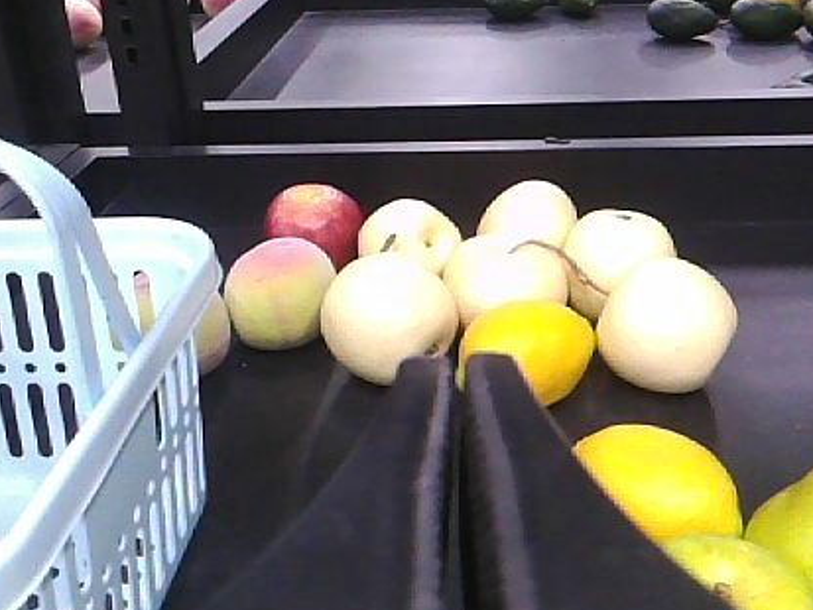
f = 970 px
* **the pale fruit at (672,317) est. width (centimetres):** 7.2
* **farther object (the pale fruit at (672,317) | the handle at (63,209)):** pale fruit
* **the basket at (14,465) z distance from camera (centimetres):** 53.6
